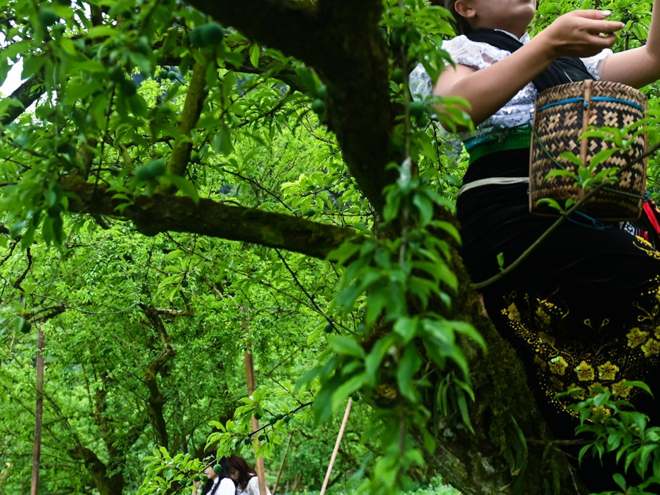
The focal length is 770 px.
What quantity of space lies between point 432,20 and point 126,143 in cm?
101

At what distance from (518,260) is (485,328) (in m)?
0.37

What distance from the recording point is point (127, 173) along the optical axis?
1.97m

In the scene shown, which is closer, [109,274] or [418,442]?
[418,442]

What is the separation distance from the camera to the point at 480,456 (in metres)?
2.04

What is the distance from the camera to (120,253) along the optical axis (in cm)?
799

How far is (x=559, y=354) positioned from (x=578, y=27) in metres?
0.82

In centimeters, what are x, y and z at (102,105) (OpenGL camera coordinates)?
(-43, 27, -148)

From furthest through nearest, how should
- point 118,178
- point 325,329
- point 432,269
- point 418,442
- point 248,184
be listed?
point 248,184, point 325,329, point 118,178, point 418,442, point 432,269

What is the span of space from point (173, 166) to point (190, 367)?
6.92 meters

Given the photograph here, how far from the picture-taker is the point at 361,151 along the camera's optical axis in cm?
155

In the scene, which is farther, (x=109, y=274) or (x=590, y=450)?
(x=109, y=274)

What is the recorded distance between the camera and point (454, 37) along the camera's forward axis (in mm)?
2051

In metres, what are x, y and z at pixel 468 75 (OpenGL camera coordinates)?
(0.34, 0.42, -1.90)

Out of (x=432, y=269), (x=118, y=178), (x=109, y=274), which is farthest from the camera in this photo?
(x=109, y=274)

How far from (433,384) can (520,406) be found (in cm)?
58

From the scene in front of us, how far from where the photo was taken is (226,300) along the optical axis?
677cm

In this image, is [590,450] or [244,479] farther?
[244,479]

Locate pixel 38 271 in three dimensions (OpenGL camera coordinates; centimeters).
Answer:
(-314, -27, -841)

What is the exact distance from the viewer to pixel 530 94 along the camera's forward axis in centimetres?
215

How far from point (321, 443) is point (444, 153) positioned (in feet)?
28.1

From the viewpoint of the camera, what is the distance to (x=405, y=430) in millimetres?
1121

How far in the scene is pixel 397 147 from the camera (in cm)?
142
